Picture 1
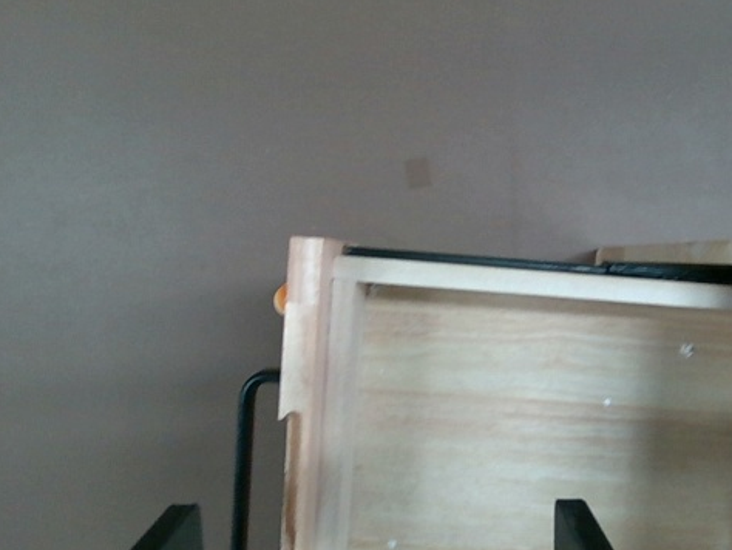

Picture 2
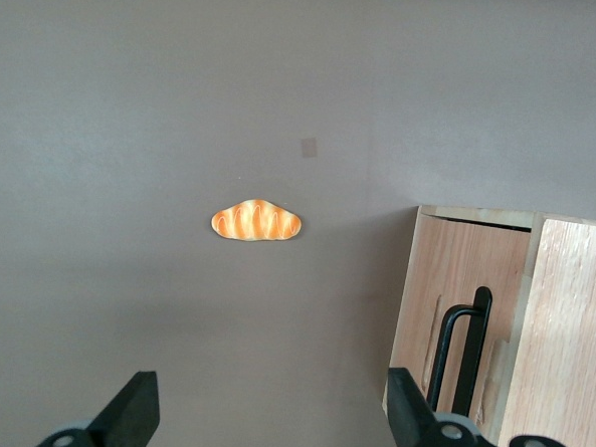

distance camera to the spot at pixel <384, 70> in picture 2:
60.6 cm
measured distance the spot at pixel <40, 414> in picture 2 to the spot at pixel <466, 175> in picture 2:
80.0 cm
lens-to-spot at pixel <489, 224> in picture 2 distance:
38.8 cm
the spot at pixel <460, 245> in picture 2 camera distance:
43.9 cm
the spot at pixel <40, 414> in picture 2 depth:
64.0 cm
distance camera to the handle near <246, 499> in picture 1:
36.2 cm
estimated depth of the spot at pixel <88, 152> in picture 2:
61.5 cm
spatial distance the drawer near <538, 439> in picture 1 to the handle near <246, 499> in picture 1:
19.1 cm
